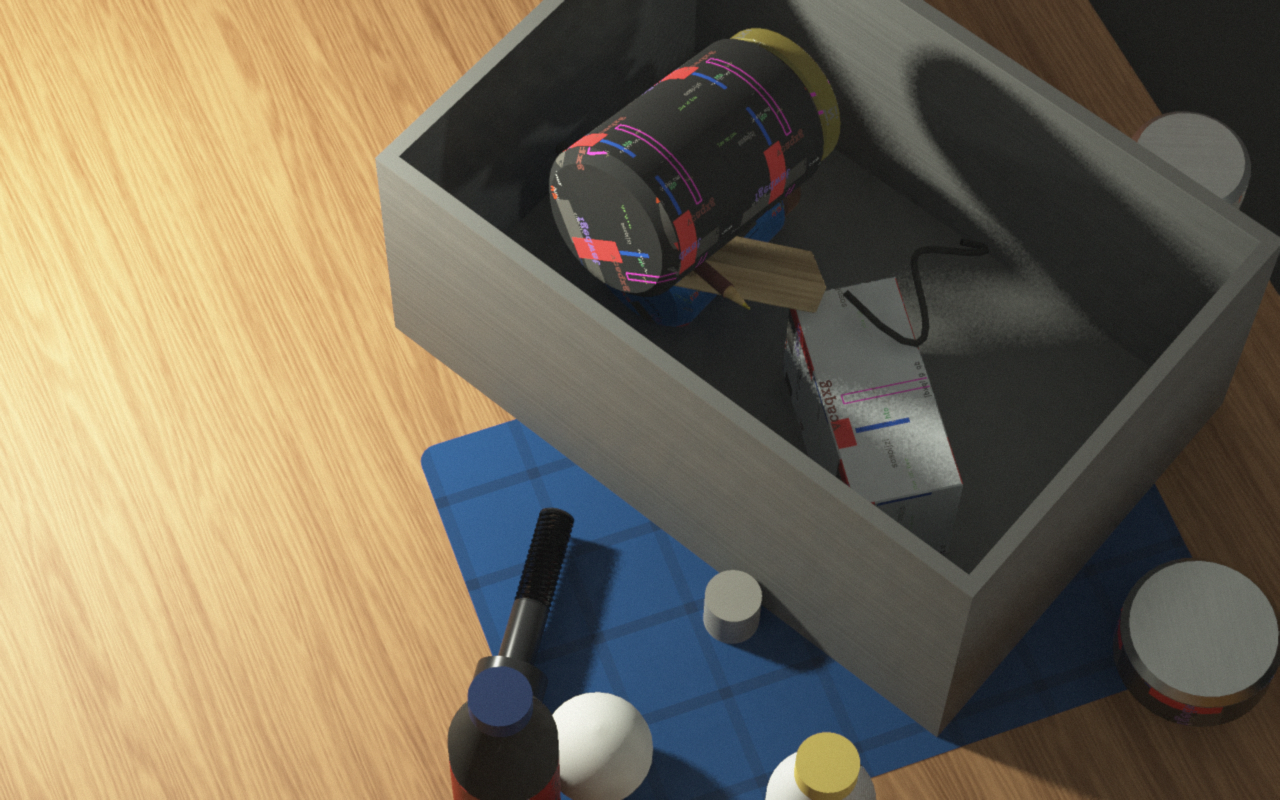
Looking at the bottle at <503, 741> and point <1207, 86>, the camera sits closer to the bottle at <503, 741>.
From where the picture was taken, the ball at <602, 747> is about 1.49 m away.
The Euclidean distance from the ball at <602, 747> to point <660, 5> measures 0.44 m.
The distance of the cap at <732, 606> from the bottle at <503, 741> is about 0.21 m.
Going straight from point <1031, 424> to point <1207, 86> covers 0.81 m.
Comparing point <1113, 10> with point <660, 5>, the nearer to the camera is point <660, 5>.
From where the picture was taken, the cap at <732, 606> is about 1.56 m away.
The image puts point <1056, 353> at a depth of 1.66 m.
